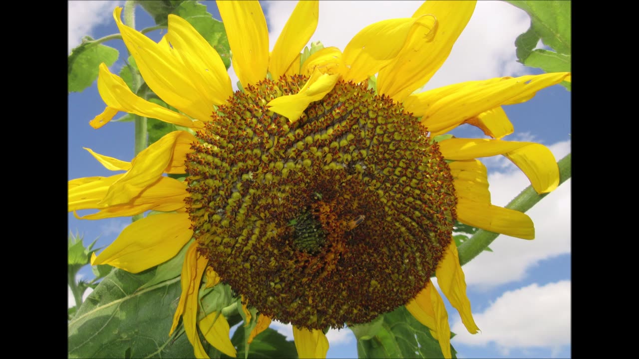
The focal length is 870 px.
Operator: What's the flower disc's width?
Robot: 15.9 centimeters
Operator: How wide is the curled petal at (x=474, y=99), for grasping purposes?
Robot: 2.1 centimeters
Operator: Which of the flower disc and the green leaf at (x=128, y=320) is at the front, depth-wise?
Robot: the flower disc
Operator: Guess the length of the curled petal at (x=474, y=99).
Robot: 10.2 centimeters
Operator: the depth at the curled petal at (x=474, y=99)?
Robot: 53.1 centimeters
